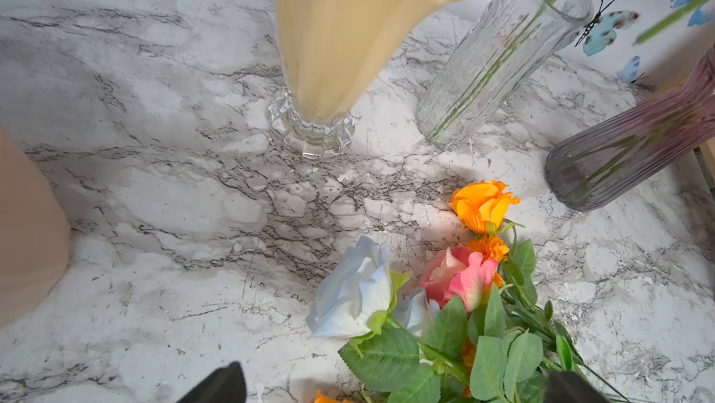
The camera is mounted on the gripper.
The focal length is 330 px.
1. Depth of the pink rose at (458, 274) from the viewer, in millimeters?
Around 278 mm.
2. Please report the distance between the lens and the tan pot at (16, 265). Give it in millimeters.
Around 183 mm.
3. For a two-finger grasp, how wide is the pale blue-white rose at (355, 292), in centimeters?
Around 4.0 cm.
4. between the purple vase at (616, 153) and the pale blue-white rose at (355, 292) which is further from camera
The purple vase.
